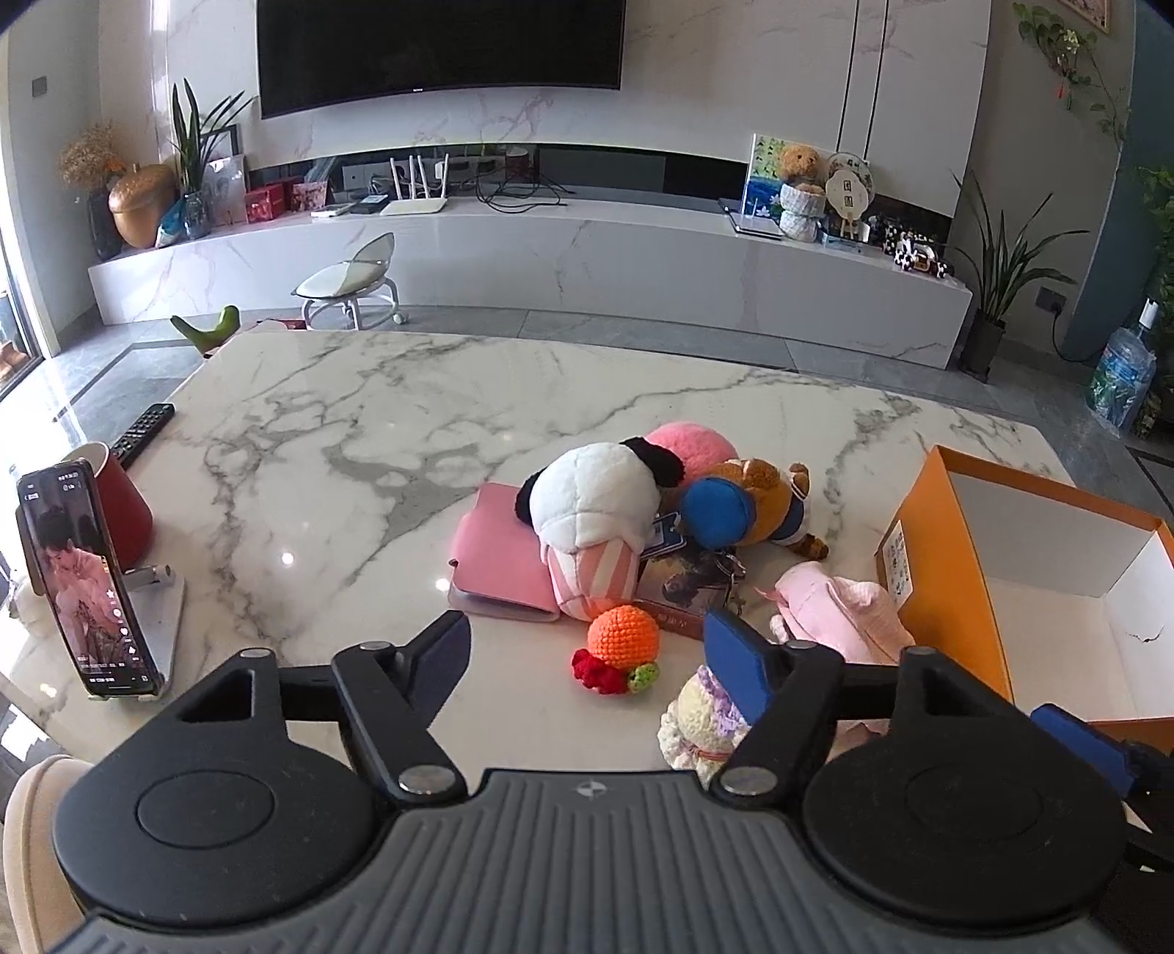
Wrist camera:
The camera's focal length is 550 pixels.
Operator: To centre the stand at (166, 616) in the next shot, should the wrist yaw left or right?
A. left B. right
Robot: A.
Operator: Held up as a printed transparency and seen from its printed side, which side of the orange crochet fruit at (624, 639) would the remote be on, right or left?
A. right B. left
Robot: B.
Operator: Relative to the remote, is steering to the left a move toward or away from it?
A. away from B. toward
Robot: B.
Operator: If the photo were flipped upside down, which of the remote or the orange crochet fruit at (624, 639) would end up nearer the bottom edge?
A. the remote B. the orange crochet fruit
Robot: A.
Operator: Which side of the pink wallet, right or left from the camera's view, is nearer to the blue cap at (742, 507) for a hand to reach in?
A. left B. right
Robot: B.
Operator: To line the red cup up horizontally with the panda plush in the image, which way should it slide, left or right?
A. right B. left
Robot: A.
